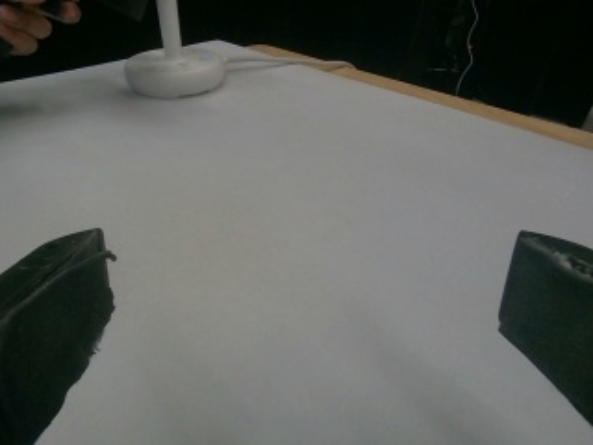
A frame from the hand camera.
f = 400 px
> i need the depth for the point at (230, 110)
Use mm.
It's 419 mm away.
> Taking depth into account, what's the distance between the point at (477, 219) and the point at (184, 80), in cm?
The distance is about 32.5 cm.
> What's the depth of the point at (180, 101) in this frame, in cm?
43.4 cm, roughly.
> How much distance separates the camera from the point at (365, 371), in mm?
The camera is 181 mm from the point at (365, 371).
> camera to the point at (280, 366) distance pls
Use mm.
It's 180 mm away.
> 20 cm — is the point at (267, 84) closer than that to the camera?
No
